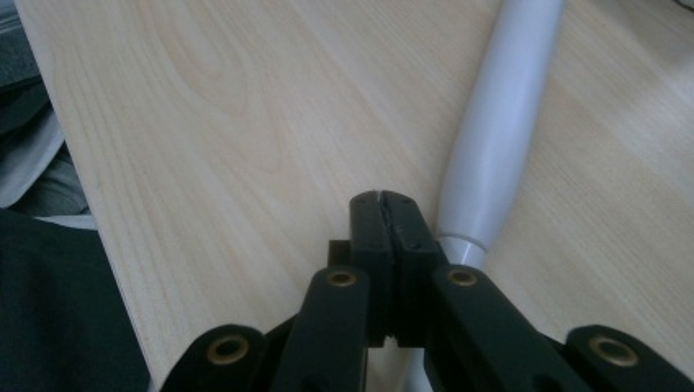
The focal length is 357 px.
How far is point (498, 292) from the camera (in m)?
0.065
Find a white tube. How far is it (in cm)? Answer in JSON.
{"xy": [494, 139], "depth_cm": 12.1}
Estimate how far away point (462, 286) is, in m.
0.067
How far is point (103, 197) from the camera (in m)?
0.128
